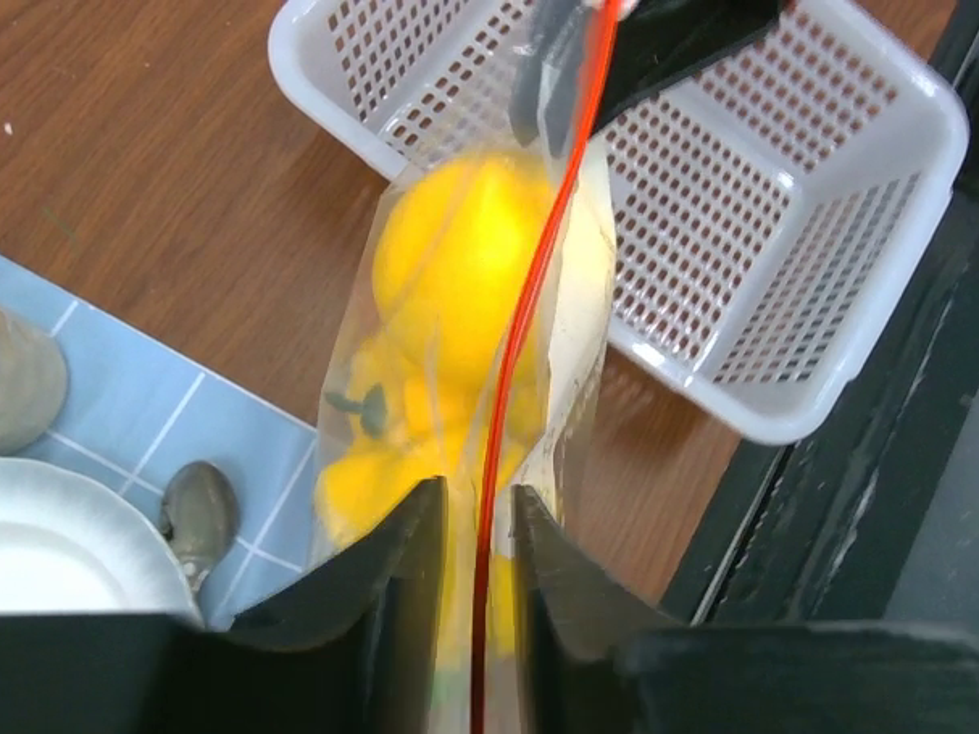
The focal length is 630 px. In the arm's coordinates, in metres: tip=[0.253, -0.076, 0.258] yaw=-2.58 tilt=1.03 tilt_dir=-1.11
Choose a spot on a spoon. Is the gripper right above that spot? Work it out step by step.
Spoon: at (199, 523)
Going straight down, the gripper lands at: (432, 502)
Offset right in the picture ≈ -0.126 m
Offset up in the picture ≈ -0.011 m
Picture right, in the arm's axes = (cos(yaw), sin(yaw)) = (cos(-2.58), sin(-2.58)) = (-0.846, -0.533)
Picture up, in the arm's axes = (-sin(yaw), cos(yaw)) = (0.533, -0.846)
Move = offset right × picture right + offset up × picture up = -0.126 × (-0.846, -0.533) + (-0.011) × (0.533, -0.846) = (0.101, 0.076) m
New position = tip + move = (0.253, -0.076) + (0.101, 0.076) = (0.354, 0.000) m
Length of the move = √(0.101² + 0.076²) = 0.126 m
Lined up (within 0.02 m)? 0.126 ≥ 0.02, so no
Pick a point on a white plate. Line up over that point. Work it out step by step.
White plate: at (70, 549)
Going straight down, the gripper lands at: (432, 502)
Offset right in the picture ≈ -0.187 m
Offset up in the picture ≈ -0.025 m
Picture right, in the arm's axes = (cos(yaw), sin(yaw)) = (cos(-2.58), sin(-2.58)) = (-0.846, -0.533)
Picture up, in the arm's axes = (-sin(yaw), cos(yaw)) = (0.533, -0.846)
Move = offset right × picture right + offset up × picture up = -0.187 × (-0.846, -0.533) + (-0.025) × (0.533, -0.846) = (0.145, 0.121) m
New position = tip + move = (0.253, -0.076) + (0.145, 0.121) = (0.398, 0.045) m
Length of the move = √(0.145² + 0.121²) = 0.189 m
Lined up already (within 0.02 m)? 0.189 ≥ 0.02, so no
